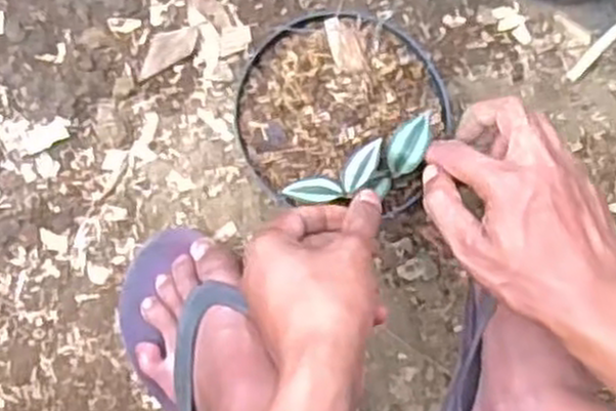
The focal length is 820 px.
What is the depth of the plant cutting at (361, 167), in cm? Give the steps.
Opposite edges: (281, 197), (434, 116)
True span ≈ 11.5 cm
Span in the image = √((434 - 281)² + (197 - 116)²) = 173 px
Distance = focal length · true span / span in the image = 820 · 11.5 / 173 = 54.5 cm
